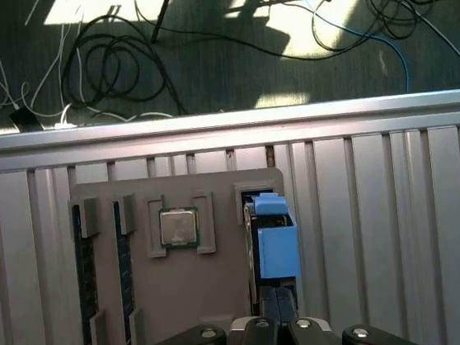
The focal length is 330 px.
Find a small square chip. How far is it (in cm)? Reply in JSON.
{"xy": [178, 227], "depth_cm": 30.5}
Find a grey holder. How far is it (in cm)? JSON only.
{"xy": [199, 296], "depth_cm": 31.9}
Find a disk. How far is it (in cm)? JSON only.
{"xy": [277, 247], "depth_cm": 16.9}
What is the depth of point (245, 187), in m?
0.29
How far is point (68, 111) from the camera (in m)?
1.15
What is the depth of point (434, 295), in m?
0.33
